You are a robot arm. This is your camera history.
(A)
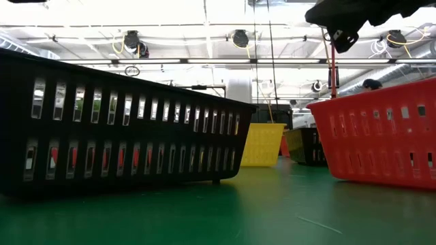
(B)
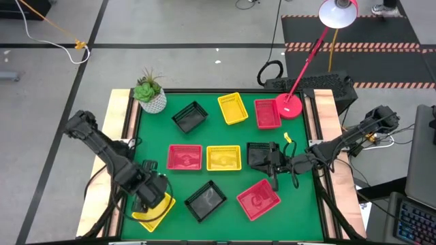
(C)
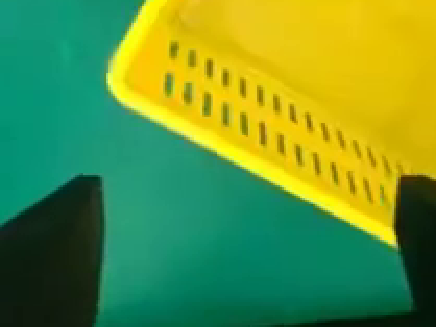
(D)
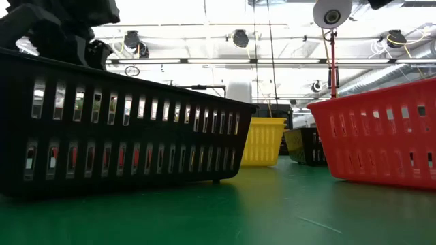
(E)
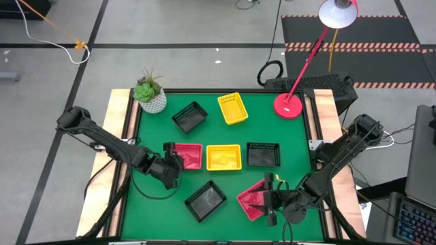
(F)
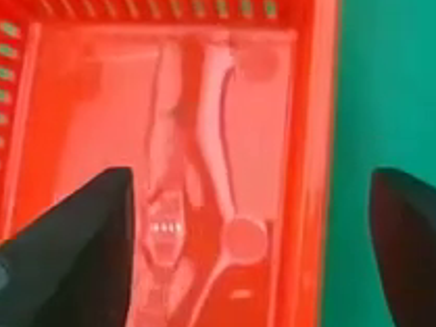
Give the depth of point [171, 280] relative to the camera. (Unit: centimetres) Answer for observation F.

21.0 centimeters.

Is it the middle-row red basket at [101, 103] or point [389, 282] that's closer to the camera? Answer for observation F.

Point [389, 282].

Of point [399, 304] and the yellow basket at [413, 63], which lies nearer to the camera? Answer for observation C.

The yellow basket at [413, 63].

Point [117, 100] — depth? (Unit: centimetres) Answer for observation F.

21.9 centimeters.

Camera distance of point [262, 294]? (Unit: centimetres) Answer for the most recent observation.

20.5 centimeters.

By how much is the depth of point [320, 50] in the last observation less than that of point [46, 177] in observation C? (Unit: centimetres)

13.3 centimeters.

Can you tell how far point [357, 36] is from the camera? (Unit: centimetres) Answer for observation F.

21.4 centimeters.

